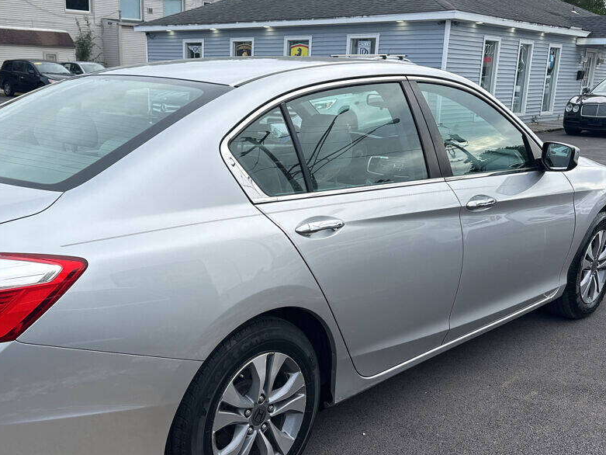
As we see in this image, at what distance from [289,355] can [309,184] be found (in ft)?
2.15

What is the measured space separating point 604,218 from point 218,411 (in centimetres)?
334

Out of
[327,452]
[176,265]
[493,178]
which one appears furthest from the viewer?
[493,178]

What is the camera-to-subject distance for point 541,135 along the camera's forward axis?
1998 centimetres

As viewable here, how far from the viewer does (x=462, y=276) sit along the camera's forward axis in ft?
11.3

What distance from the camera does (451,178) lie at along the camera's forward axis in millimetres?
3456

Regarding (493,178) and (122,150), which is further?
(493,178)

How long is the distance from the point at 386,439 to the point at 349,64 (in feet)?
5.49

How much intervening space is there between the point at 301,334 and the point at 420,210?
2.72ft

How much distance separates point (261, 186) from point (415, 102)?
44.6 inches

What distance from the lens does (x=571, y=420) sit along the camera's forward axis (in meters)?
3.51

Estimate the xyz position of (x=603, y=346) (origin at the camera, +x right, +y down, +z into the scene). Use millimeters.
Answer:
(1793, 721, 4499)

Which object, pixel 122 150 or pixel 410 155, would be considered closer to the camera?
pixel 122 150

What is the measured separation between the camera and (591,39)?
2635 cm

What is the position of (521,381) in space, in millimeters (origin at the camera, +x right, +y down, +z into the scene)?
(1152, 821, 3930)

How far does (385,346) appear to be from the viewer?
10.3 ft

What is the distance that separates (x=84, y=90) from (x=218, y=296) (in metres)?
1.33

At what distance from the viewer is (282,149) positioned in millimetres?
2776

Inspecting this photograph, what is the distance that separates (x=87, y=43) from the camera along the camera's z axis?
37.9 m

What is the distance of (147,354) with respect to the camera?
2110 millimetres

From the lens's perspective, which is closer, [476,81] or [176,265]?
[176,265]

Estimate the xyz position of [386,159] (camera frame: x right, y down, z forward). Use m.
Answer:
(0.36, -0.29, 3.21)

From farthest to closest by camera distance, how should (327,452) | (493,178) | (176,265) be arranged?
(493,178) > (327,452) > (176,265)
